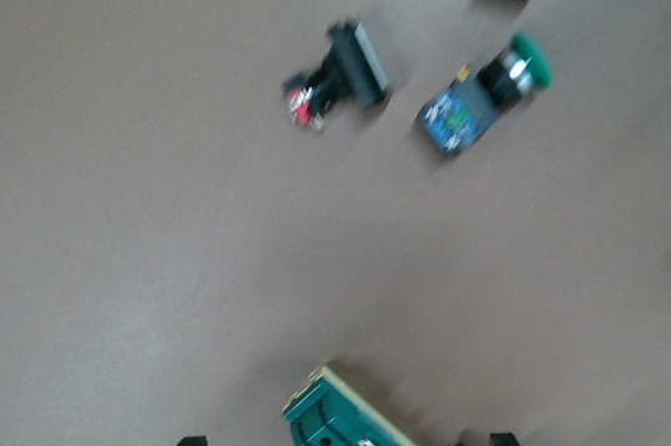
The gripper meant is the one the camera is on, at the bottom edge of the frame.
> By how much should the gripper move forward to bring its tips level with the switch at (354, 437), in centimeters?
16.5
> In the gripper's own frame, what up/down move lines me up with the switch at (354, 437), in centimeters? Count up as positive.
-7.9
